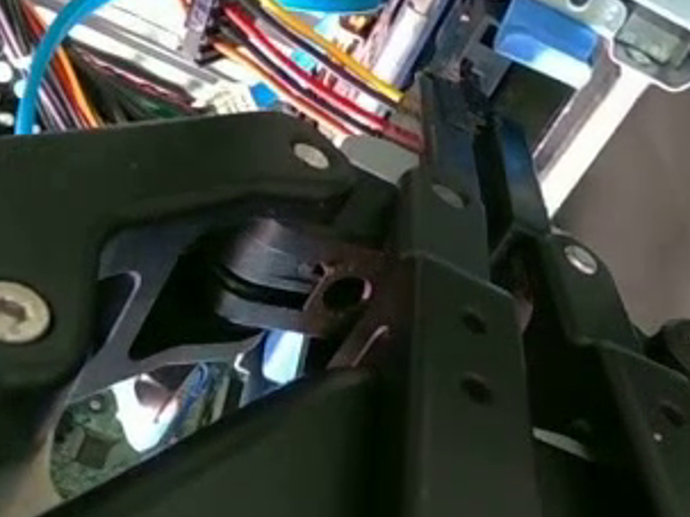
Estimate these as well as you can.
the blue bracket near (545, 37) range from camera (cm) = 15
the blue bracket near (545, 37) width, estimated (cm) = 1
